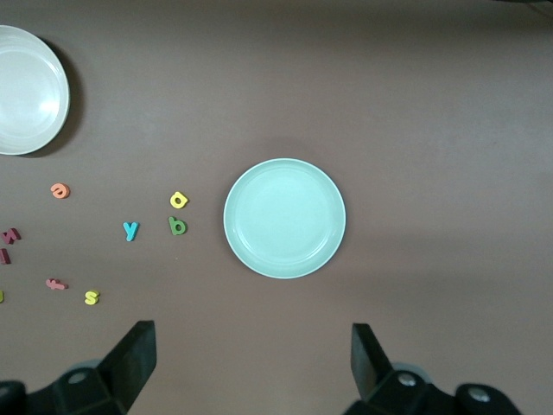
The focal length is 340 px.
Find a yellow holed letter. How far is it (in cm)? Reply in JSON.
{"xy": [179, 201], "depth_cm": 57.4}
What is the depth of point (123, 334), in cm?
60.5
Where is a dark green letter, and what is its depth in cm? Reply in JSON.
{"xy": [179, 226], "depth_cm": 57.9}
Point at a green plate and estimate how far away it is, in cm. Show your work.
Location: (284, 219)
Edges: (223, 218), (346, 218)
Size in the image = 346 - 223 = 123 px
Physical size: about 20.1 cm
Distance = focal length * physical size / size in the image = 340 * 20.1 / 123 = 55.6 cm
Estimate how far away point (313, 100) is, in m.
0.547
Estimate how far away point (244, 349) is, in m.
0.602
